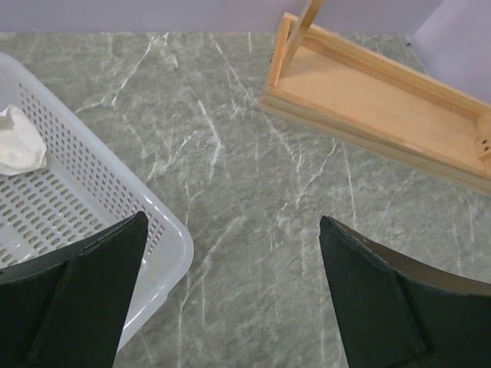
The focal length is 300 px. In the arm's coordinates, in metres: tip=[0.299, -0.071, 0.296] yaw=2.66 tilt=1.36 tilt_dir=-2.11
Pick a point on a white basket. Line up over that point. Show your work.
White basket: at (55, 205)
Where the gripper would land: (177, 292)
Offset right in the image ≈ -0.170 m
Offset up in the image ≈ 0.098 m
Image right, in the arm's axes = (cos(yaw), sin(yaw)) = (cos(2.66), sin(2.66)) = (-0.886, 0.463)
Image up, in the arm's axes = (-sin(yaw), cos(yaw)) = (-0.463, -0.886)
Move = offset right × image right + offset up × image up = -0.170 × (-0.886, 0.463) + 0.098 × (-0.463, -0.886) = (0.105, -0.166) m
Target = tip + move = (0.299, -0.071) + (0.105, -0.166) = (0.404, -0.237) m
Distance to move = √(0.105² + (-0.166)²) = 0.196 m
Lined up already (within 0.02 m)? 0.196 ≥ 0.02, so no
